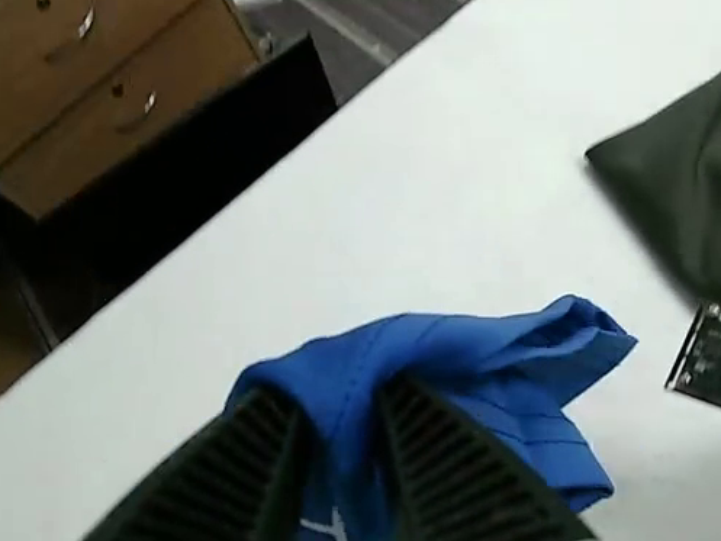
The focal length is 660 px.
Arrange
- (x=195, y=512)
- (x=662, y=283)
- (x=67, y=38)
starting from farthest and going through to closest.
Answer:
(x=67, y=38)
(x=662, y=283)
(x=195, y=512)

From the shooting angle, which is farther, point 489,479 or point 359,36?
point 359,36

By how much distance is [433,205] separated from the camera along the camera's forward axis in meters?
0.442

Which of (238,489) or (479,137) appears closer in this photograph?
(238,489)

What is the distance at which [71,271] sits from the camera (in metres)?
1.533

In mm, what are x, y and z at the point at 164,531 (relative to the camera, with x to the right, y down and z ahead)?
(-25, 33, 85)

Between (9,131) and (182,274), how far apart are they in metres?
0.939

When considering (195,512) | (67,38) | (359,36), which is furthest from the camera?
(359,36)

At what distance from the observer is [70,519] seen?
0.407m

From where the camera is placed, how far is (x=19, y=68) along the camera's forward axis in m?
1.151

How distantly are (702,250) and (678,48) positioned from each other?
0.527ft

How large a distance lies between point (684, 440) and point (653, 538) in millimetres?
52

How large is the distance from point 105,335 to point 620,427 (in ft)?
1.100

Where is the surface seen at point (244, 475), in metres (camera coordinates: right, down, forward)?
(-0.017, 0.030, 0.096)

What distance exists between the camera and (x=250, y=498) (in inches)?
3.65

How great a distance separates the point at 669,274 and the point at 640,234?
0.031 meters

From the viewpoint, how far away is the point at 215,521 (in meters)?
0.087

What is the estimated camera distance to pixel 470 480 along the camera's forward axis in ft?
0.307

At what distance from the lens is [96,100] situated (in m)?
1.287

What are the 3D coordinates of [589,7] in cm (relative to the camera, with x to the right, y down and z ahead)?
(17.0, -19.5, 48.9)

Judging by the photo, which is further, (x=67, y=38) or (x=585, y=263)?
(x=67, y=38)

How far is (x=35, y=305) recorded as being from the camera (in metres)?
1.483

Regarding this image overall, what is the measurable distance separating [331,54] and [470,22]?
123.8cm
